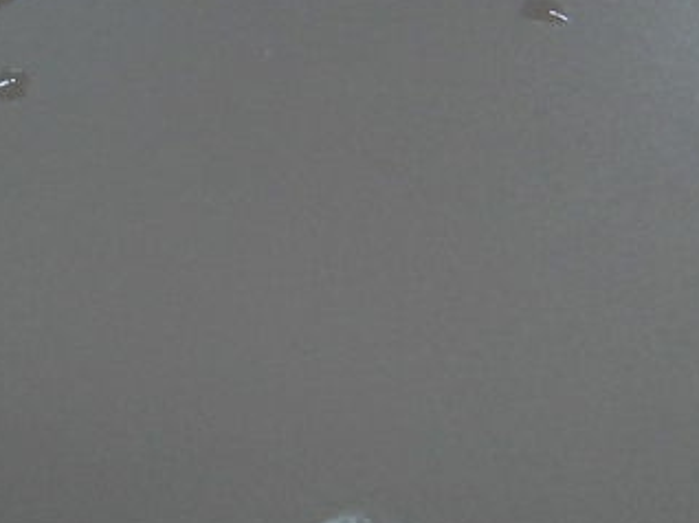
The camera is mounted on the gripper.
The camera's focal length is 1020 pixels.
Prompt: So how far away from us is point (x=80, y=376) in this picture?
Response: Approx. 220 mm.

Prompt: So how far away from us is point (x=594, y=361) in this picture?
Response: Approx. 233 mm.

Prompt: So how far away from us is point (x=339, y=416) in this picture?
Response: Approx. 219 mm.

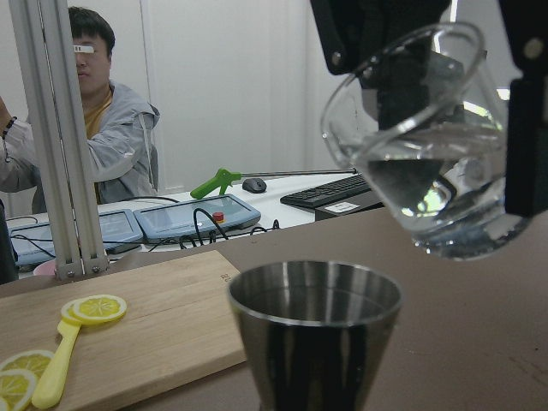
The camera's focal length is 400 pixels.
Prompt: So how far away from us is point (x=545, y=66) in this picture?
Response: Approx. 120 mm.

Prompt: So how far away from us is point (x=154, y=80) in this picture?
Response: Approx. 2428 mm.

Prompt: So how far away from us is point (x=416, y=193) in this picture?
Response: Approx. 145 mm.

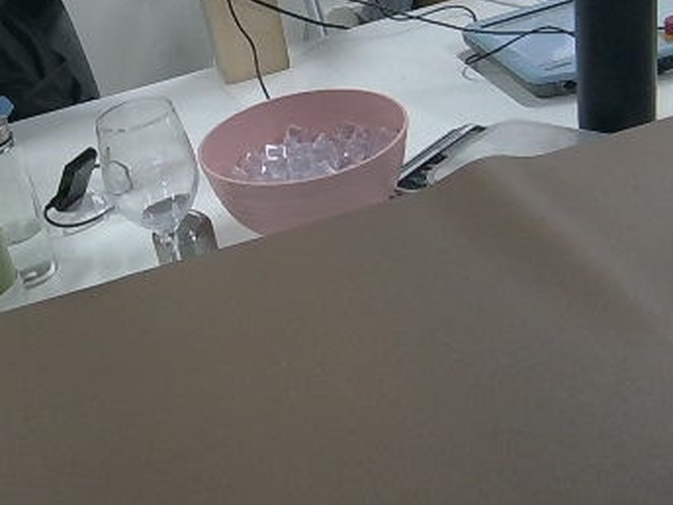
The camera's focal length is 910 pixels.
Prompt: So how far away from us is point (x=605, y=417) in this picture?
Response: Approx. 482 mm.

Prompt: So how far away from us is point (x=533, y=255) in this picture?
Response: Approx. 607 mm.

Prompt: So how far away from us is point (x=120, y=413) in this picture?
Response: Approx. 535 mm.

